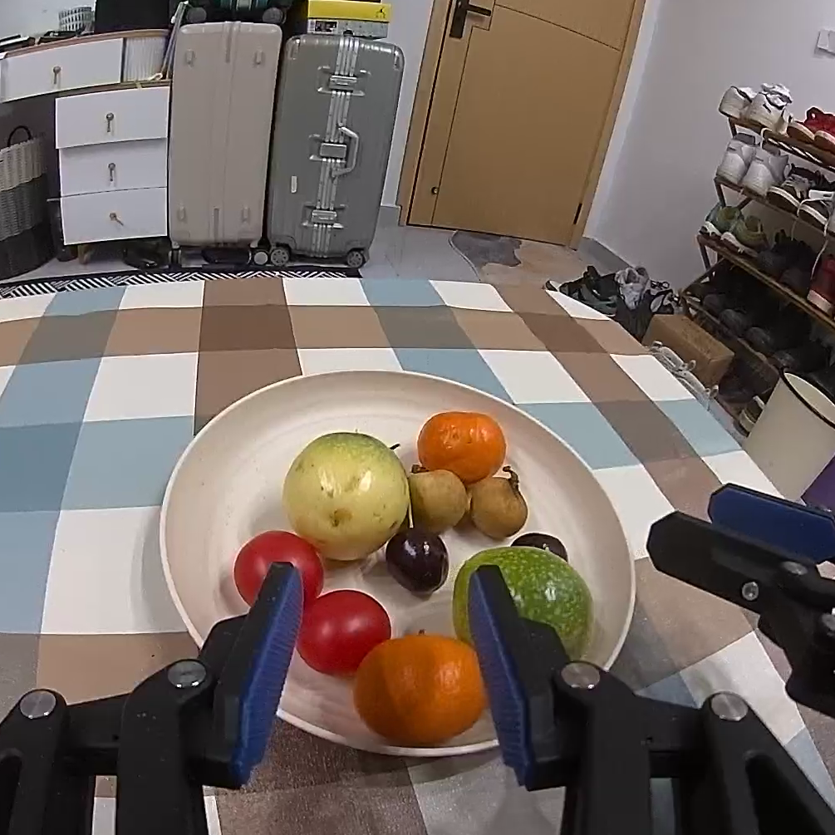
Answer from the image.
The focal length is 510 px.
The estimated width of the pale yellow-green round fruit at 346,488 is 45 mm.
To grasp the dark purple plum-like fruit at 415,555, the gripper must open about 26 mm.
Checking the pale yellow-green round fruit at 346,488 against the shallow cream round plate, the one with less depth is the pale yellow-green round fruit.
The camera is separated from the dark purple plum-like fruit at 415,555 by 190 mm.
